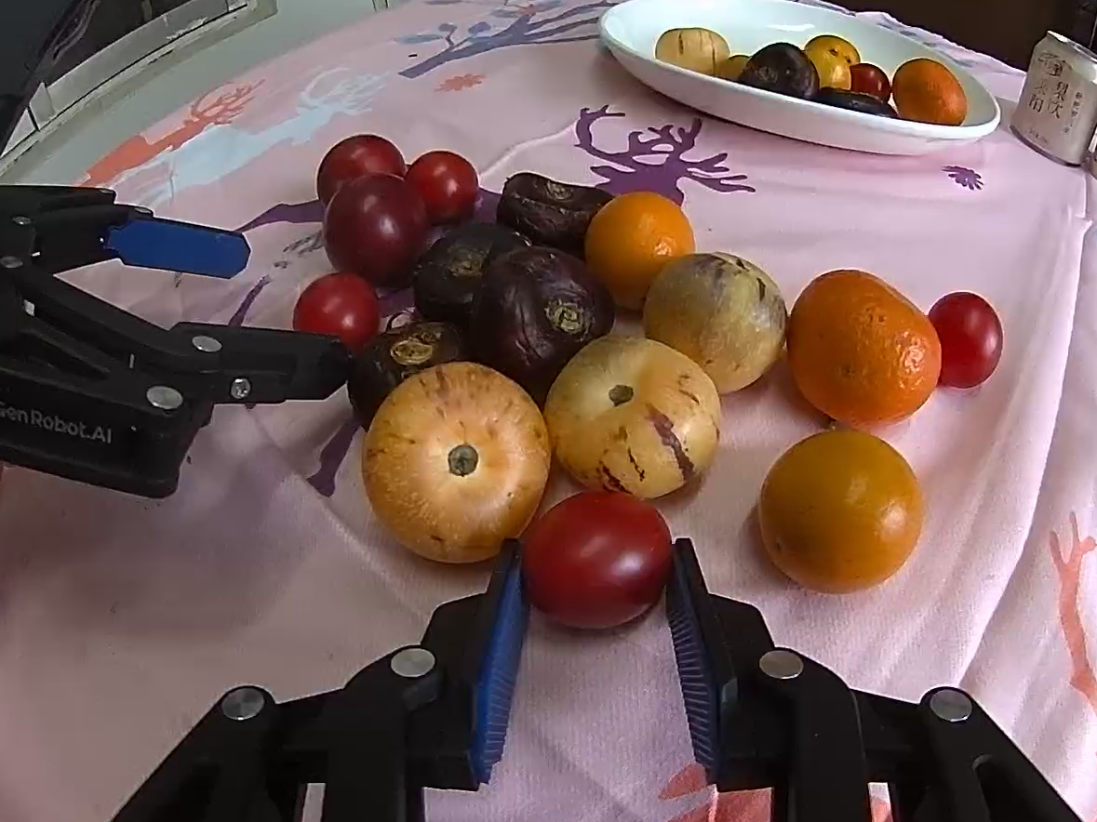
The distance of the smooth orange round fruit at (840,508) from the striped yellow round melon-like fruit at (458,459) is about 3 inches.
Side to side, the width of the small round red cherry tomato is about 1 inch.
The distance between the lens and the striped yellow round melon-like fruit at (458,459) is 4 inches.
